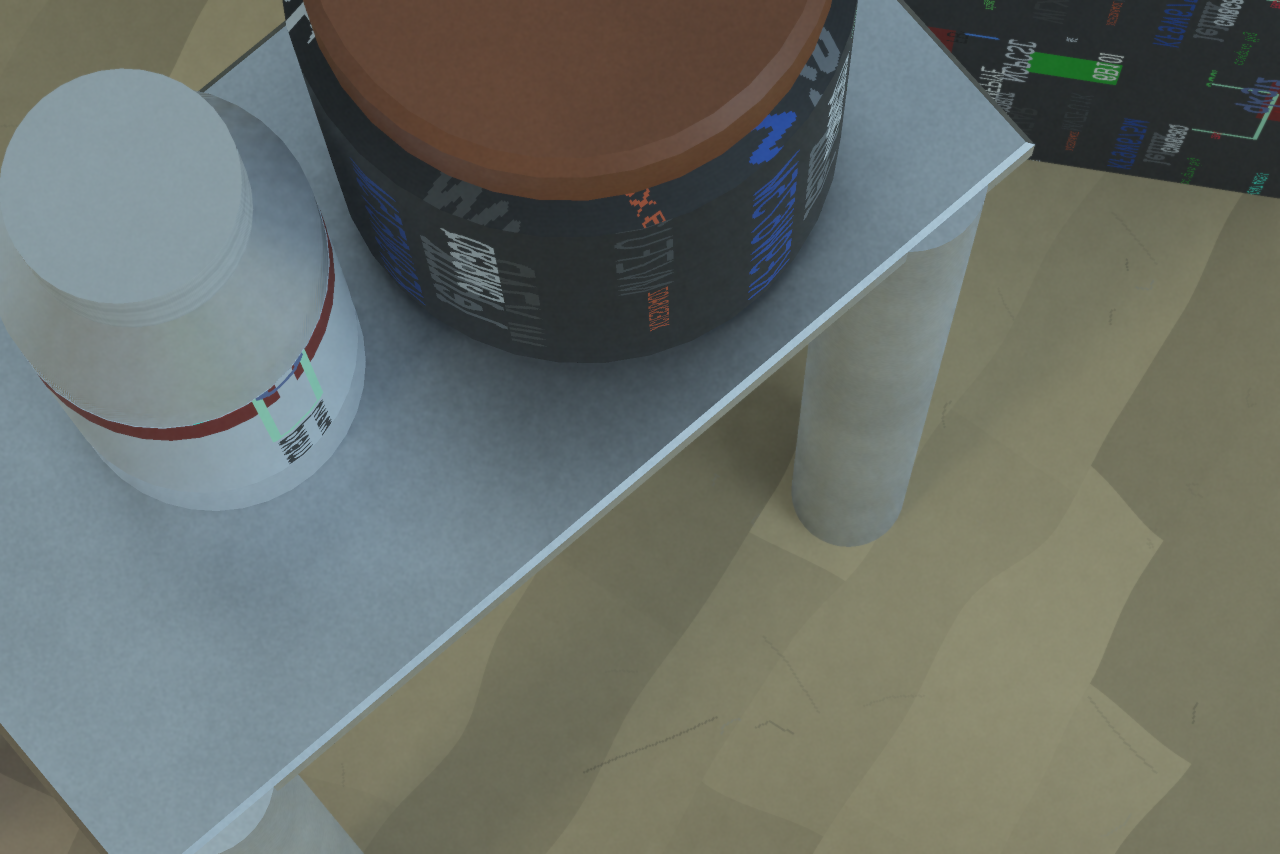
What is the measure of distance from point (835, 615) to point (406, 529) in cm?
26.7

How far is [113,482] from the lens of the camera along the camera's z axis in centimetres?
59.6

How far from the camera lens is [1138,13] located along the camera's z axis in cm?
75.9

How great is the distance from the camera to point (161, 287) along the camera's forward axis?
49.7 cm

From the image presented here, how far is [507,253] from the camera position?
53.2 centimetres

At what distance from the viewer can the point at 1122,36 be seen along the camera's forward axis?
77.4 cm

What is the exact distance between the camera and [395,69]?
50.4 cm

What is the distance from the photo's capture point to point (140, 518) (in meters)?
0.595

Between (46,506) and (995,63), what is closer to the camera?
(46,506)

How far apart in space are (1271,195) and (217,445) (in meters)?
0.371

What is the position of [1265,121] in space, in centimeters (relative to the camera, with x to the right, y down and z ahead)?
(12.6, -6.1, 81.3)

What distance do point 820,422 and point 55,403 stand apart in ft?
0.622

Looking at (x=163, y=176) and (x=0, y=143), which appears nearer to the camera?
(x=163, y=176)

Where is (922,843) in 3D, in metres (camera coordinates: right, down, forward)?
(0.059, 0.086, 0.839)

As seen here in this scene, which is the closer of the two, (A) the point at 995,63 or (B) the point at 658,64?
(B) the point at 658,64

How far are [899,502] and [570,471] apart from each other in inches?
9.53

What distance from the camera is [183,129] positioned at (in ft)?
1.642
